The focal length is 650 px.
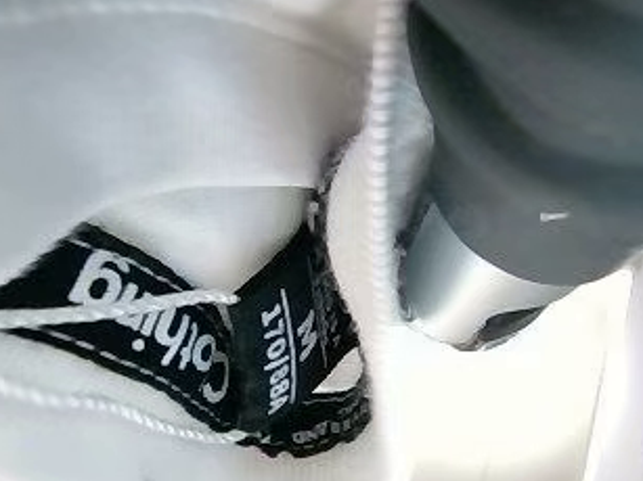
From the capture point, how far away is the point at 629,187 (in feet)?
0.30

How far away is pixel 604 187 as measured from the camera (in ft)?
0.30

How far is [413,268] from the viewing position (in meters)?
0.12

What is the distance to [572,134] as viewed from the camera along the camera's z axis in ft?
0.28
